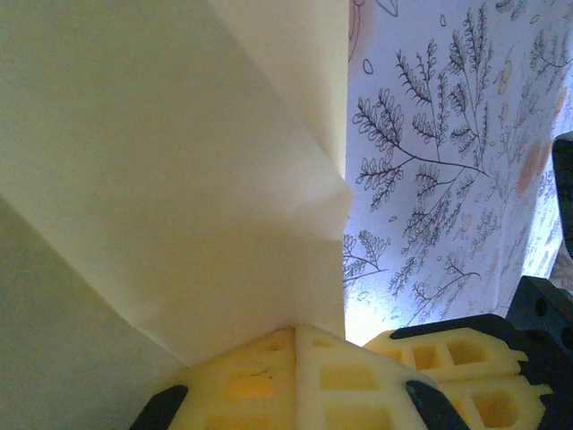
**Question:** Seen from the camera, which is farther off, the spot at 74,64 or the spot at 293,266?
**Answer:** The spot at 293,266.

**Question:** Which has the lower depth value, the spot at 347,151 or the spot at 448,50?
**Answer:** The spot at 347,151.

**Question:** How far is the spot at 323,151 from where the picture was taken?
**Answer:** 7.9 cm.

